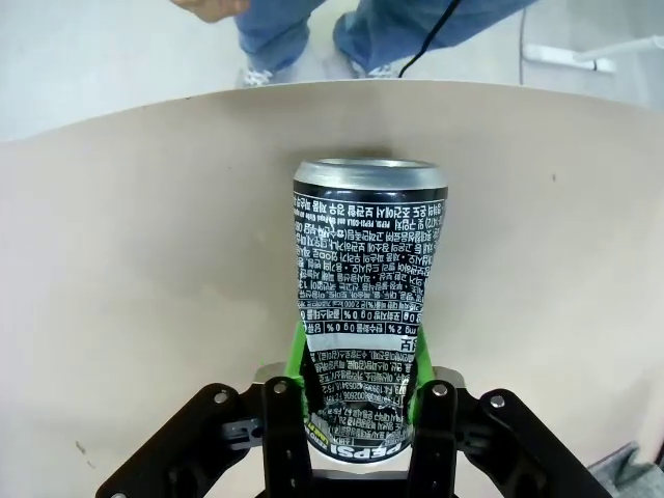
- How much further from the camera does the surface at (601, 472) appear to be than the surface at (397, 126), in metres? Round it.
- 0.11 metres
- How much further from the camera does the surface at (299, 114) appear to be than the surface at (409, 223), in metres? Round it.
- 0.03 metres
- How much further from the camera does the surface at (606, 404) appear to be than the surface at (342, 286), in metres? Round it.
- 0.11 metres
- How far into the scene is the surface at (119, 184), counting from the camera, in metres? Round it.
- 0.13 metres
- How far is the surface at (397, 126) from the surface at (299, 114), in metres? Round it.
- 0.04 metres
